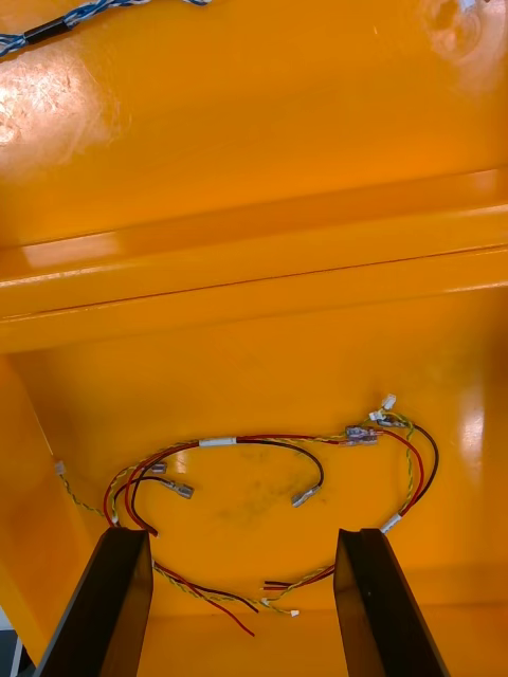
the point at x=232, y=300 ↔ the point at x=129, y=233 distance (centimeters) = 8
the point at x=129, y=233 observed depth (centimeters) = 20
greater camera distance (the point at x=34, y=502, the point at x=32, y=74) = point at x=34, y=502
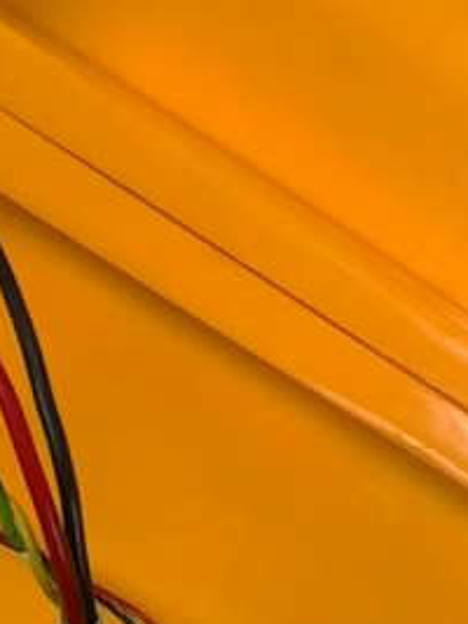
the point at x=288, y=620 ↔ the point at x=270, y=153 distance (centimeters) = 15
the point at x=270, y=153 observed depth (centimeters) = 26
greater camera distance (the point at x=288, y=620, the point at x=398, y=304) = point at x=288, y=620
